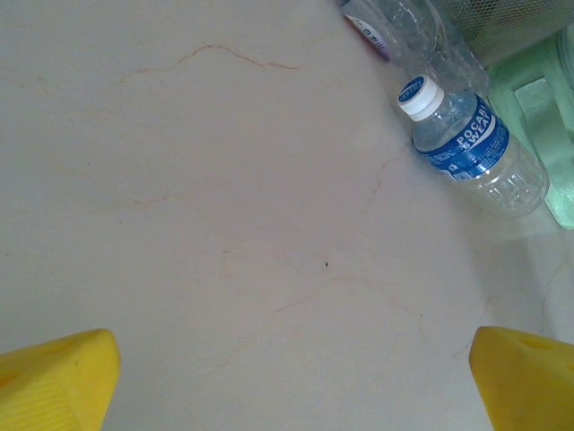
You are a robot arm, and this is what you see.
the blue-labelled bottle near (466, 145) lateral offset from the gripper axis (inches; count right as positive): 5.4
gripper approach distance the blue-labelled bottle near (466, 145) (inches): 8.0
